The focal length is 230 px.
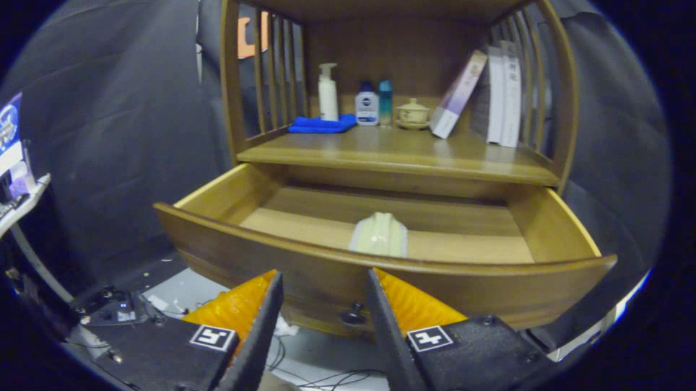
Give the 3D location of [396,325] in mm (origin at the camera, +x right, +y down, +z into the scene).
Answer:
(22, 66, 85)

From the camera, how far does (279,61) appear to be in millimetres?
457

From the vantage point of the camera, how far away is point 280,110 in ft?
1.669

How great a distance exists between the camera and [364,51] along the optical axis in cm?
51.6

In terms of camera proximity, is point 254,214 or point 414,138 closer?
point 254,214

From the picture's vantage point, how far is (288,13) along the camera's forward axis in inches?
14.57

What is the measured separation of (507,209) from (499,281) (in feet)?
1.126

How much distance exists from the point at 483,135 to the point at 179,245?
617 mm

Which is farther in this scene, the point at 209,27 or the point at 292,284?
the point at 209,27

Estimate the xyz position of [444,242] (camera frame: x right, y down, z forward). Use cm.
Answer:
(14.6, 8.2, 32.4)

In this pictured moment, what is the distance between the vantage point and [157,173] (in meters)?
0.820

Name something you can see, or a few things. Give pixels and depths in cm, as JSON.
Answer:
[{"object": "book", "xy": [458, 93], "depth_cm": 39.3}, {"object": "slim teal bottle", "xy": [385, 102], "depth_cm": 55.9}, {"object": "countertop", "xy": [367, 153], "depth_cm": 36.6}, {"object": "small dark knob", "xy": [354, 314], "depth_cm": 17.1}]

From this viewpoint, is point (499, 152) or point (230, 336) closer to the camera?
point (230, 336)

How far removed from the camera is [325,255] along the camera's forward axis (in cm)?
16.0

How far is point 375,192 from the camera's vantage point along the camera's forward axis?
0.481 m

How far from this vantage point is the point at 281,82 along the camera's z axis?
18.80 inches

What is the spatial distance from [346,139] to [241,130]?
0.210m

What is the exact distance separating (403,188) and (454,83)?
1.065 ft
